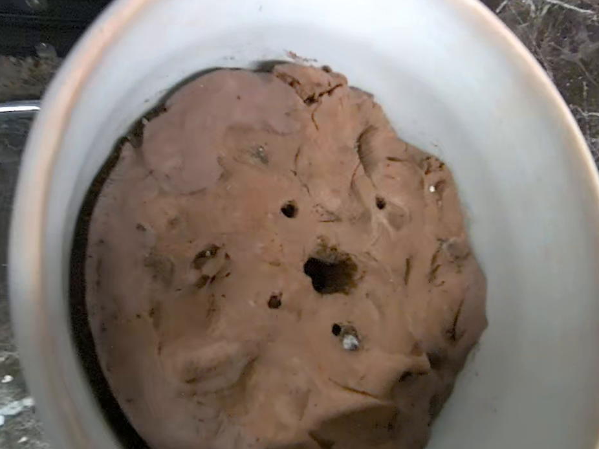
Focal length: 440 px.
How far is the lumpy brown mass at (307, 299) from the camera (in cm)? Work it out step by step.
Physical size: about 17.2 cm
Opposite edges: (99, 193), (456, 375)
Size in pixels = sqrt((456 - 99)^2 + (375 - 193)^2) = 401 px
Distance from the camera = focal length * physical size / size in pixels = 440 * 17.2 / 401 = 18.9 cm
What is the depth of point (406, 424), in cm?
18.4
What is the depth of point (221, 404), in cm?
15.8
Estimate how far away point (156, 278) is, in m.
0.164
